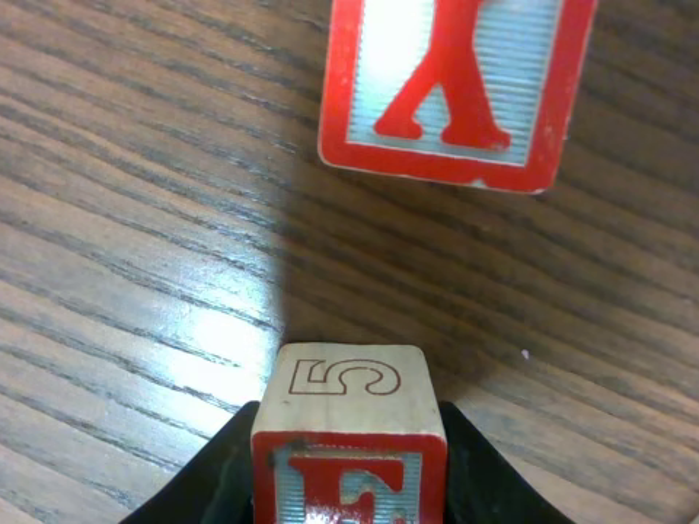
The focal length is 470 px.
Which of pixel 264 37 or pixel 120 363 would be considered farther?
pixel 120 363

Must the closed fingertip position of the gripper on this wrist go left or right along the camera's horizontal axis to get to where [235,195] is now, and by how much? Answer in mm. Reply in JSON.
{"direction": "left", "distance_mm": 20}

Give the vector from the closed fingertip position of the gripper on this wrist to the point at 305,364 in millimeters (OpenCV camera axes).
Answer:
(-6, -14, -4)

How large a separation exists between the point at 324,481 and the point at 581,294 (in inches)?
2.39

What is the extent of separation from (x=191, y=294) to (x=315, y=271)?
0.089 ft

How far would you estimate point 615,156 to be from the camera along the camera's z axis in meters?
0.087

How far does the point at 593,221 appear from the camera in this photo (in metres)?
0.090

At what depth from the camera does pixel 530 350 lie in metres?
0.098

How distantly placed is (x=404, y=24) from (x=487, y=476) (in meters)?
0.061

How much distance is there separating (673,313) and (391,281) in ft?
0.185

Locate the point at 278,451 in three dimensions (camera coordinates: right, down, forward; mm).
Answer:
(-11, 29, 72)

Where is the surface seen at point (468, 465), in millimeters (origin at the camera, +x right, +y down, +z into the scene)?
(18, 30, 70)

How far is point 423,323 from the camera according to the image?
98 millimetres

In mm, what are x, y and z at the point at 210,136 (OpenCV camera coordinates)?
(-27, -24, 90)

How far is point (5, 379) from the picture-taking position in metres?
0.108

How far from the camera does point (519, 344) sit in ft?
0.320

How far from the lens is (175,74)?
8.7cm

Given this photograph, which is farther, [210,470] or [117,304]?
[117,304]

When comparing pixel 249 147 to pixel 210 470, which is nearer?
pixel 210 470

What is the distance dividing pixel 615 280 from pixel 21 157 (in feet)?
0.396

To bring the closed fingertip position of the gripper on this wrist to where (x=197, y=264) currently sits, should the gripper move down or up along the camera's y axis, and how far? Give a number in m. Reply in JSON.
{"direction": "up", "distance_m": 0.033}

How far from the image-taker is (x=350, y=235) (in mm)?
94

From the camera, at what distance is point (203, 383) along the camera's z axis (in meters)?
0.105

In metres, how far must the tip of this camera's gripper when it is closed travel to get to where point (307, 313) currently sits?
0.024

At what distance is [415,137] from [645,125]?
0.053m
